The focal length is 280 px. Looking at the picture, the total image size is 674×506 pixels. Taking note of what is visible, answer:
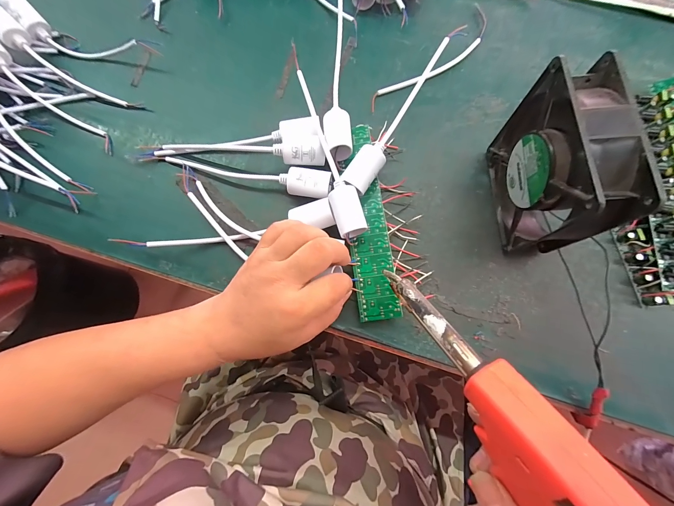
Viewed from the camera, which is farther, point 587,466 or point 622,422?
point 622,422

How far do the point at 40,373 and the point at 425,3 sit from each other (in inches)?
21.83

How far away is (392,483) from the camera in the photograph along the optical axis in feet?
0.81

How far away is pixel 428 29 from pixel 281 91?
0.20 metres

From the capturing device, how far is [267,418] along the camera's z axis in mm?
270

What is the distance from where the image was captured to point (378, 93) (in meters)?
0.33

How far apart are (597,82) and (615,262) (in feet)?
0.58

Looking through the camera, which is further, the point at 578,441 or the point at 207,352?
the point at 207,352

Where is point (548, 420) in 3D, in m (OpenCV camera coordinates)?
(0.106, 0.084, 0.143)

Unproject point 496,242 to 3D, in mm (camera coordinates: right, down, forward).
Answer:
(163, -11, 289)

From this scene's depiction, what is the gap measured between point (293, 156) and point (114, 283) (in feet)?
2.76

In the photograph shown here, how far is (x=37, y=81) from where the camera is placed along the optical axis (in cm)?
34.7

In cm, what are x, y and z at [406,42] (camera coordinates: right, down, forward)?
(8.7, -26.3, 35.5)

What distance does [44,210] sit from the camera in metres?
0.31

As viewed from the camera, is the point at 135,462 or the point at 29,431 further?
the point at 29,431

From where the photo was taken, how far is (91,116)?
1.104 ft

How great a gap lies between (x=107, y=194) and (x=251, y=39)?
25.6 cm

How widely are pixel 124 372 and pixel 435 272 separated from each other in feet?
0.92

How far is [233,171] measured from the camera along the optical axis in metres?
0.32

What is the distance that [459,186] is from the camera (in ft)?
1.00

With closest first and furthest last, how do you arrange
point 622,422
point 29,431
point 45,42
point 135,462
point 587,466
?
point 587,466 < point 135,462 < point 29,431 < point 622,422 < point 45,42

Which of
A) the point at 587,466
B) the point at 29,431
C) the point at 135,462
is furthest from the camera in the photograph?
the point at 29,431

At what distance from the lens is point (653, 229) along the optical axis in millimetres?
270
